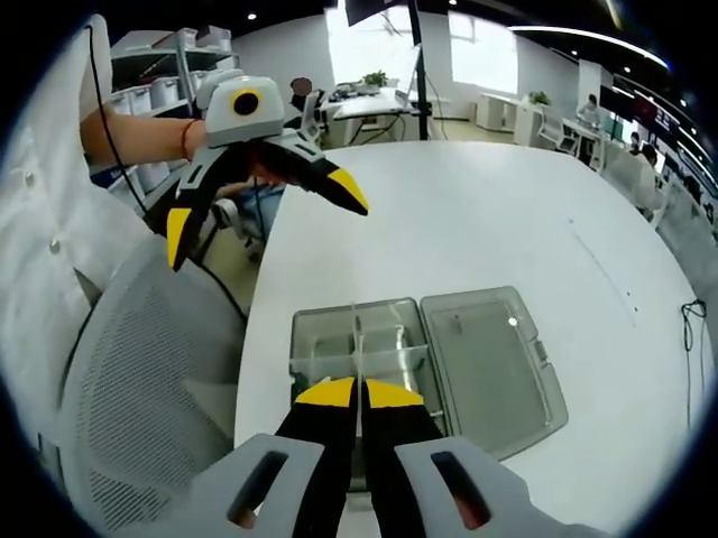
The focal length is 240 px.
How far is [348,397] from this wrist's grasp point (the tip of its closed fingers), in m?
0.040

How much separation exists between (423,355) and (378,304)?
61 millimetres

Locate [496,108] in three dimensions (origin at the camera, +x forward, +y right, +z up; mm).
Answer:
(3032, 2508, 3061)

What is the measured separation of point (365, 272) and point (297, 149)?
168 mm

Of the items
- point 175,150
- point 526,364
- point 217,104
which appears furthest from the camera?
point 175,150

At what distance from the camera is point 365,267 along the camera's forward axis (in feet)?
1.004

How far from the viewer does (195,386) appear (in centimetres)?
18.1

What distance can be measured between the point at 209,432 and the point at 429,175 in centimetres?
57.6

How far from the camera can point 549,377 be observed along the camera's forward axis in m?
0.150

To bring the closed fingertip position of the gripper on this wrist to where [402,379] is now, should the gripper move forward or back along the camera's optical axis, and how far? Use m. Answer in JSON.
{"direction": "forward", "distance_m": 0.076}

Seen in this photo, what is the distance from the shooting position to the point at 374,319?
22.4 cm

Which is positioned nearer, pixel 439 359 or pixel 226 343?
pixel 439 359

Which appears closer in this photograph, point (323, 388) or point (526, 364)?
point (323, 388)

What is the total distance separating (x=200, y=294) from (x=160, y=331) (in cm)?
6.9

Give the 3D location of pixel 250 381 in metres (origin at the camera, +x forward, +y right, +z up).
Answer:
(0.212, -0.114, -0.113)

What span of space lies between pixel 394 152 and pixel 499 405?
627mm

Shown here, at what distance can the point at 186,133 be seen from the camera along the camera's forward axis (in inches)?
7.58

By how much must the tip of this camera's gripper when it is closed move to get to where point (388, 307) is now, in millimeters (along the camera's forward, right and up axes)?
(88, 22, 31)

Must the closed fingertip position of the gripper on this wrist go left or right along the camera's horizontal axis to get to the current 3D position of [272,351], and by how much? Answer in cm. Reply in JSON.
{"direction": "left", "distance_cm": 9.9}

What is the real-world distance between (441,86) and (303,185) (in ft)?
16.477

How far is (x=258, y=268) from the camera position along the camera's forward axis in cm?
138.9

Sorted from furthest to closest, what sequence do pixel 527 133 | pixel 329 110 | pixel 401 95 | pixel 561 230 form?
1. pixel 527 133
2. pixel 329 110
3. pixel 401 95
4. pixel 561 230

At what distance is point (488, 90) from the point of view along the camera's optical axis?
10.454 ft

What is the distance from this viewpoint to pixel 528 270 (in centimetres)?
26.9

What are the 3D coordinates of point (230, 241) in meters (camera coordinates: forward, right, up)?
(1.649, -1.010, 0.256)

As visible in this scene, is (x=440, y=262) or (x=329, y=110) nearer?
(x=440, y=262)

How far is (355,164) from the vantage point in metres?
0.554
